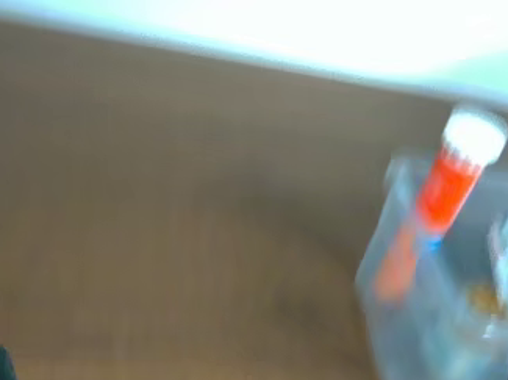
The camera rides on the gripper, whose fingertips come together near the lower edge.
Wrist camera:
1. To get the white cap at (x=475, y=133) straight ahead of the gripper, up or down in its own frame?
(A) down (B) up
A
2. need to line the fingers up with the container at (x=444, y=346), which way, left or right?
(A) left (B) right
B
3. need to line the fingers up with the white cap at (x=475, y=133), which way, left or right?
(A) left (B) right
B
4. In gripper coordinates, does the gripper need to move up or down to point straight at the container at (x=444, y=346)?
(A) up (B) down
B
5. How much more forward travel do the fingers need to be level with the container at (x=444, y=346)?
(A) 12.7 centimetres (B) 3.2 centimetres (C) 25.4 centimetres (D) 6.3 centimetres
A
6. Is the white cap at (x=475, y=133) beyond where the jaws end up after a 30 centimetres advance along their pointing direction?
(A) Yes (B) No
B
